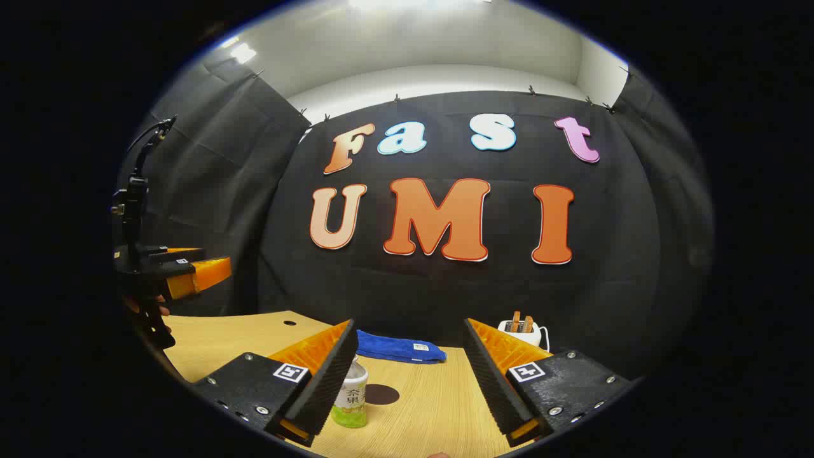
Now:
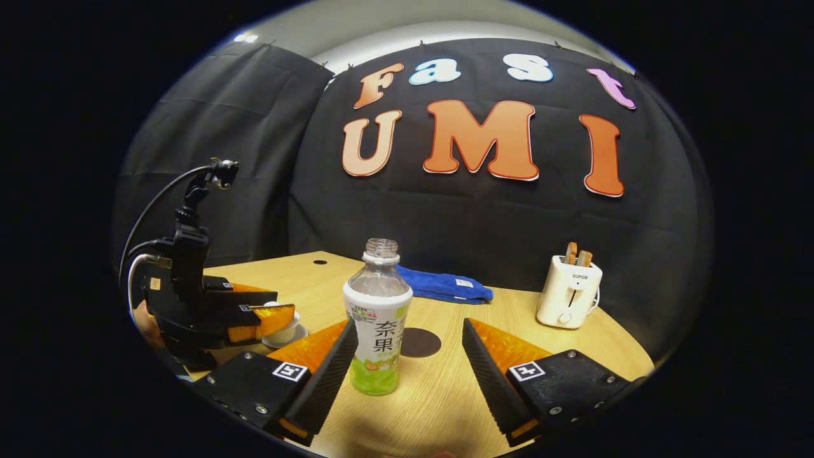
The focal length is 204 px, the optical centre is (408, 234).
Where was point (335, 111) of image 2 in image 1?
[307, 170]
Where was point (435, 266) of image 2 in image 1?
[394, 334]
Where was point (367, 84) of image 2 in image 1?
[339, 146]
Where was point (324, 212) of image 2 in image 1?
[292, 276]
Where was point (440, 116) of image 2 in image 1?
[401, 196]
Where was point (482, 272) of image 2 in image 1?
[437, 337]
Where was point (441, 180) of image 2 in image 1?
[400, 261]
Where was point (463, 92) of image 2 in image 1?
[426, 166]
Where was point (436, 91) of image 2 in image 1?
[401, 164]
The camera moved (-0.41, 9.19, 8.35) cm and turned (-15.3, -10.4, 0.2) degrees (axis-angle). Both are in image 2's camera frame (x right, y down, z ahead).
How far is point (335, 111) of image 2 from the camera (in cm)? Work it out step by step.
In image 1: (307, 170)
Lens distortion: too large to triangulate
Estimated depth ≈ 79.5 cm
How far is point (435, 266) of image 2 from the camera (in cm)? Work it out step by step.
In image 1: (394, 334)
Lens distortion: too large to triangulate
Estimated depth ≈ 58.6 cm
